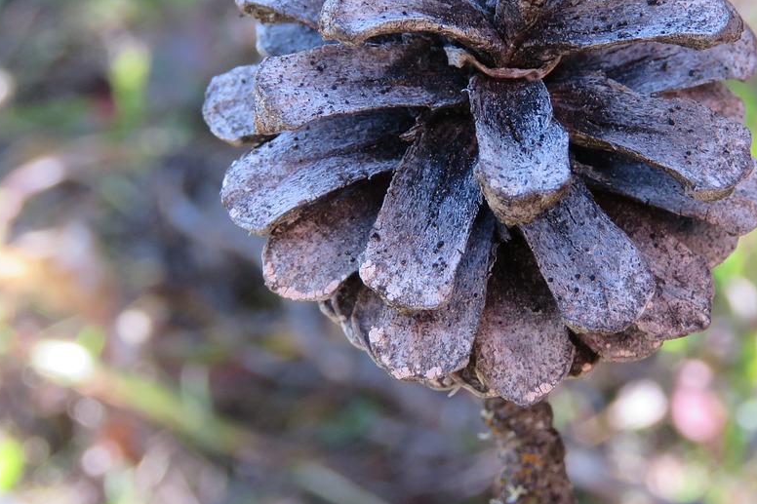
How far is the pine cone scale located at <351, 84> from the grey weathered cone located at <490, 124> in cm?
Around 1.2 centimeters.
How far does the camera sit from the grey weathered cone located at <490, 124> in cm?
Around 10.2 centimeters.
